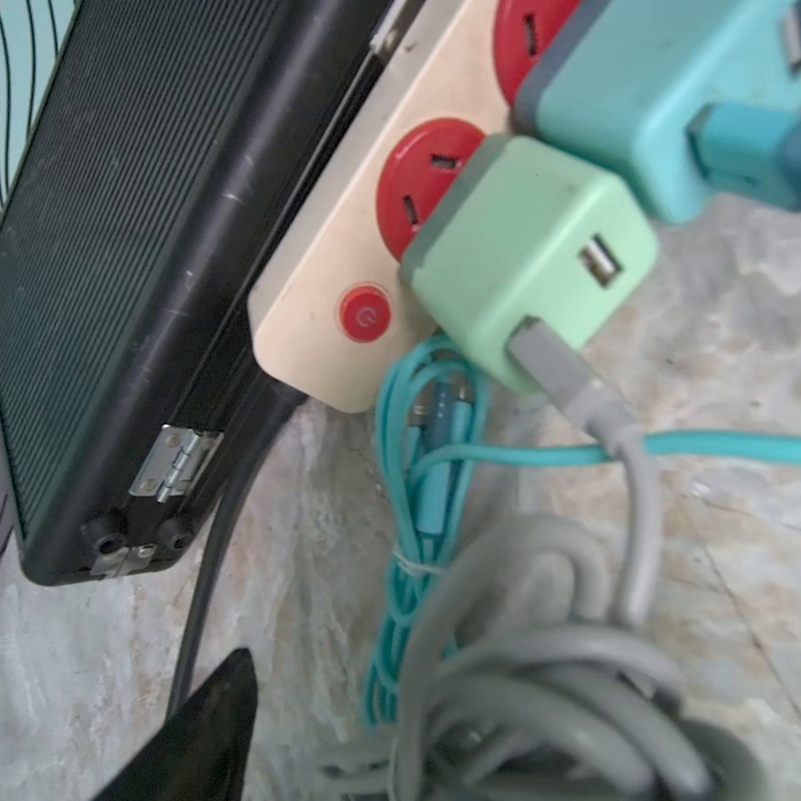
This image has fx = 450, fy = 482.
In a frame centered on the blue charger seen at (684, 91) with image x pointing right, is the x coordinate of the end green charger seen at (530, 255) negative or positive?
Negative
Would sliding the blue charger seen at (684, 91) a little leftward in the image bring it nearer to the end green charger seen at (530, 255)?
Yes
